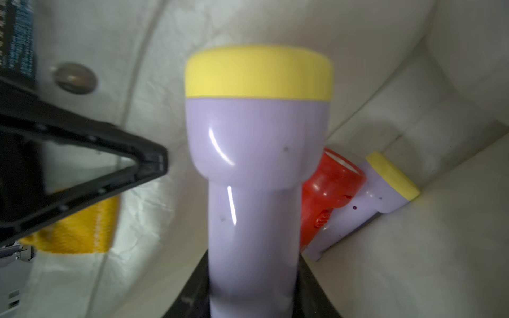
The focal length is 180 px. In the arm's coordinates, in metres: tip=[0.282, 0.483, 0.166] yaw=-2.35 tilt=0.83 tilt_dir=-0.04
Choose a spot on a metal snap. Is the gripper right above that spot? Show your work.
Metal snap: at (74, 78)
Going straight down, the gripper lands at: (252, 259)
Offset right in the image ≈ -0.035 m
Offset up in the image ≈ 0.075 m
Image right, in the arm's axes = (cos(yaw), sin(yaw)) = (cos(-2.35), sin(-2.35)) = (-0.703, -0.711)
Image up, in the arm's axes = (-sin(yaw), cos(yaw)) = (0.711, -0.703)
Move = offset right × image right + offset up × image up = -0.035 × (-0.703, -0.711) + 0.075 × (0.711, -0.703) = (0.078, -0.028) m
Goal = tip + move = (0.282, 0.483) + (0.078, -0.028) = (0.360, 0.455) m
Distance to move = √(0.078² + (-0.028)²) = 0.083 m
Lined up (within 0.02 m)? 0.083 ≥ 0.02, so no
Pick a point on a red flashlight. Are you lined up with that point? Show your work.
Red flashlight: at (330, 186)
Going straight down, the gripper lands at: (252, 259)
Offset right in the image ≈ 0.024 m
Offset up in the image ≈ 0.035 m
Image right, in the arm's axes = (cos(yaw), sin(yaw)) = (cos(-2.35), sin(-2.35)) = (-0.703, -0.711)
Image up, in the arm's axes = (-sin(yaw), cos(yaw)) = (0.711, -0.703)
Move = offset right × image right + offset up × image up = 0.024 × (-0.703, -0.711) + 0.035 × (0.711, -0.703) = (0.008, -0.042) m
Goal = tip + move = (0.282, 0.483) + (0.008, -0.042) = (0.290, 0.441) m
Distance to move = √(0.008² + (-0.042)²) = 0.043 m
Lined up (within 0.02 m)? 0.043 ≥ 0.02, so no
